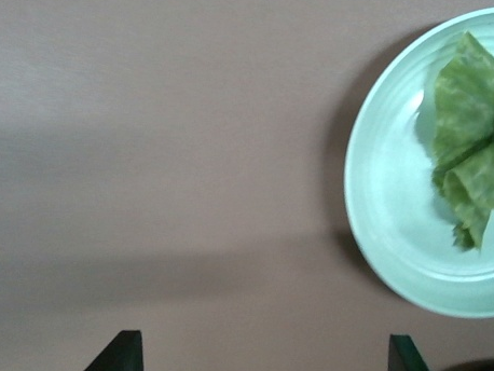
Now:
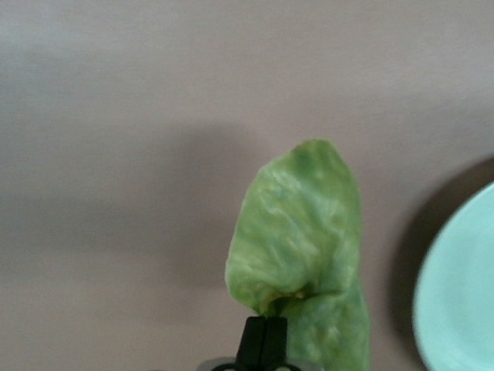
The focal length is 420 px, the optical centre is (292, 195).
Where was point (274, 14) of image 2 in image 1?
out of view
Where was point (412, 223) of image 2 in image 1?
[337, 120]
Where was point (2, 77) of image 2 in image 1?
out of view
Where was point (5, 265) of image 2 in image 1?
out of view
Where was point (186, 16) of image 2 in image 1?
out of view
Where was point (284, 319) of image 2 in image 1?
moved
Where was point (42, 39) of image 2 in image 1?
out of view
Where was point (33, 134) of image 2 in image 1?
out of view
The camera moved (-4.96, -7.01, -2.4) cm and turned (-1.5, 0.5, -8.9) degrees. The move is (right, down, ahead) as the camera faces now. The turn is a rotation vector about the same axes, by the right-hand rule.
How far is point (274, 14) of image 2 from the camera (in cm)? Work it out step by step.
Match in image 1: out of view, so can't triangulate
Depth ~ 25.2 cm
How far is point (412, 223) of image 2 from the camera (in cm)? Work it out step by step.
Match in image 1: (337, 120)
Lens distortion: small
Without the rotation = (337, 120) rotated by (1.5, -0.5, 8.9) degrees = (345, 116)
Shift in y = 116 - 223 = -107 px
Pixels from centre = 116 - 195 = -79 px
Depth = (focal length * move down - pixels from centre * move ahead) / shift = (420 * (-7.01) - (-79) * (-2.4)) / (-107) = (-2944.2 - 189.6) / (-107) = -3133.8 / (-107) = 29.3 cm
